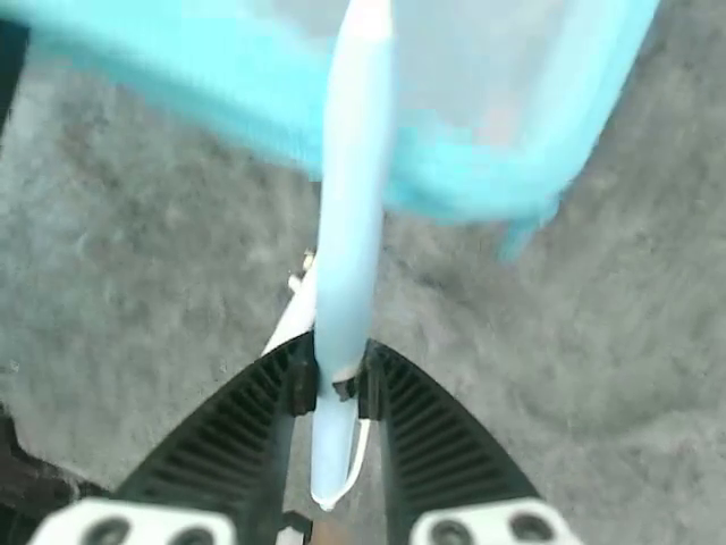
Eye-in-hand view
<question>Quick one: the spot at pixel (175, 357) or the light-blue pen at (353, 170), which is farther out from the camera?</question>
<answer>The spot at pixel (175, 357) lies farther out.</answer>
<question>Which is farther from the spot the photo was taken from, the spot at pixel (248, 444) or the spot at pixel (567, 323)?</question>
<answer>It's the spot at pixel (567, 323).</answer>
<question>For this image, determine the depth of the spot at pixel (19, 265). No need to be exact.</question>
<answer>Roughly 210 millimetres.</answer>
<question>From this vantage point, how far off is the spot at pixel (279, 284)? No need to be exact.</question>
<answer>Approximately 211 millimetres.</answer>
<question>I'd like the distance from the camera to the spot at pixel (478, 283). No need to be exact.</question>
<answer>Estimated at 211 millimetres.</answer>
<question>Estimate depth: the spot at pixel (450, 97). No need to be exact.</question>
<answer>The spot at pixel (450, 97) sits about 179 millimetres away.</answer>
<question>Distance, the spot at pixel (248, 444) to the light-blue pen at (353, 170)? No need to be exact.</question>
<answer>The distance is about 54 millimetres.</answer>
<question>The spot at pixel (279, 284) from the spot at pixel (567, 323), distance? No need to be exact.</question>
<answer>The distance is about 122 millimetres.</answer>
